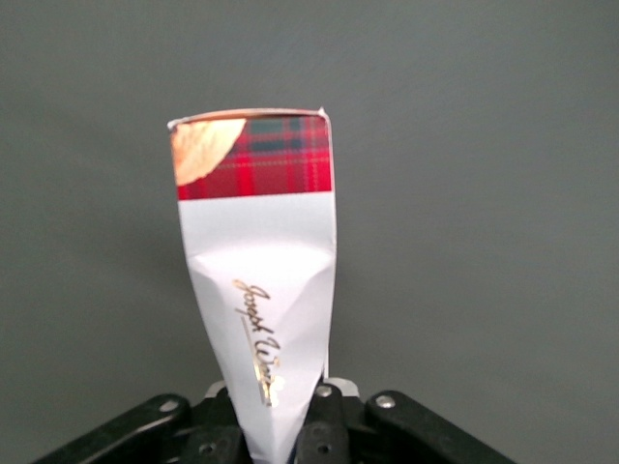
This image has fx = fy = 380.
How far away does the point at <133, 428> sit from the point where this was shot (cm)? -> 9.9 cm
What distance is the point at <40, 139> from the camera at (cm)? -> 22.7 cm
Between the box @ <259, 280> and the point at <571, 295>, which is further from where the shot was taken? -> the point at <571, 295>
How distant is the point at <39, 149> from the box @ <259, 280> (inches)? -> 8.4 in
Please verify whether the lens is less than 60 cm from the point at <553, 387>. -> yes
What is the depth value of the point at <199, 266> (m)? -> 0.096 m
